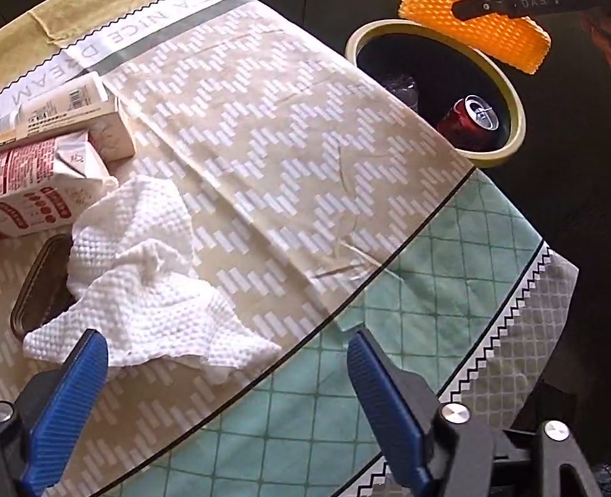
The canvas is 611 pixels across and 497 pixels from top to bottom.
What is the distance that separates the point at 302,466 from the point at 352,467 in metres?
0.03

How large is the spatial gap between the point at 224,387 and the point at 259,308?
0.164 feet

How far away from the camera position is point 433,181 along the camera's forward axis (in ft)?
0.90

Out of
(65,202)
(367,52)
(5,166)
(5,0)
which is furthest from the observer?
(5,0)

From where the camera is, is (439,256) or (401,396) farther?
(439,256)

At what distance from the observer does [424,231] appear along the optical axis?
0.26 metres

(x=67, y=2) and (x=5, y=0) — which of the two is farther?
(x=5, y=0)

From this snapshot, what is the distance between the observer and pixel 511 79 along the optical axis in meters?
0.63

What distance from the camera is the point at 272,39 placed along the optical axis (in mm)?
313

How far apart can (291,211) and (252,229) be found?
29 millimetres

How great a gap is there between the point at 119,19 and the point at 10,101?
140 millimetres

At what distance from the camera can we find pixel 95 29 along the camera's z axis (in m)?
0.30

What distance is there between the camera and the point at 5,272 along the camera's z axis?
0.20m

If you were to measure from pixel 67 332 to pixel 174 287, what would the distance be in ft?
0.20

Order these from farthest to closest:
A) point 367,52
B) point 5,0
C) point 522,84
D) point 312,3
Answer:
point 5,0
point 312,3
point 522,84
point 367,52

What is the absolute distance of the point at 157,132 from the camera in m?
0.26

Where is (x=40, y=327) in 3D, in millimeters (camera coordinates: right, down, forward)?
(-154, 49, 185)

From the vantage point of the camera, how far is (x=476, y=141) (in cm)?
42.1

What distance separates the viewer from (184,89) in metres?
0.28

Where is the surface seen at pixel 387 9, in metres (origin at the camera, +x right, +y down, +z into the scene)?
(0.198, -0.495, 0.691)

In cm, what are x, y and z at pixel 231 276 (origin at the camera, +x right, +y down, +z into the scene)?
(-4.4, 1.7, 22.5)

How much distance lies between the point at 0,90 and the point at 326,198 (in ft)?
1.04

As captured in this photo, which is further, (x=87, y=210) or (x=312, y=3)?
(x=312, y=3)
